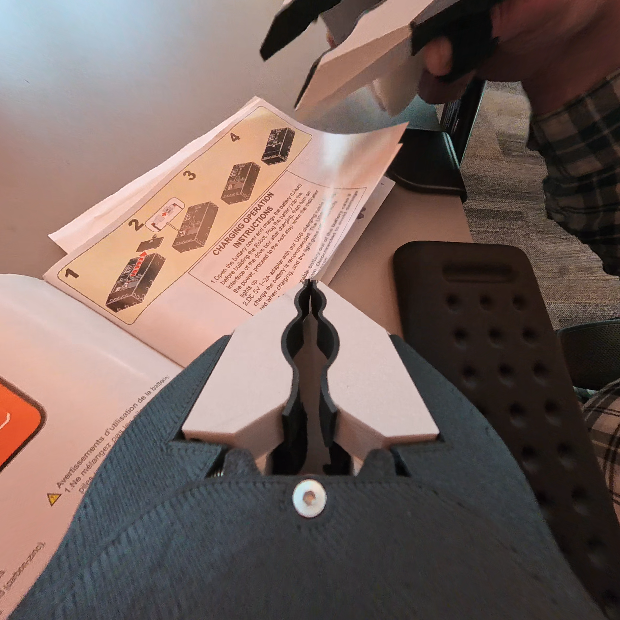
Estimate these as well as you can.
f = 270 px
sensor-to-spot at pixel [454, 487] distance: 5 cm
larger camera distance the spot at pixel [460, 31] or the spot at pixel [435, 391]: the spot at pixel [460, 31]
depth reading for the spot at pixel [447, 520]: 5 cm
